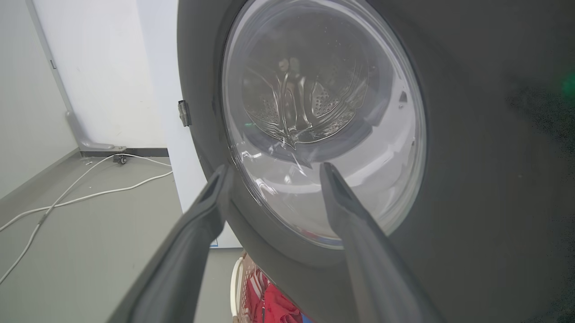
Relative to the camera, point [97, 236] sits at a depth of 700 mm.
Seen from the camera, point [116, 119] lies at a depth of 1025 mm.
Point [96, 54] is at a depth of 880 mm.
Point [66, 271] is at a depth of 589 mm.
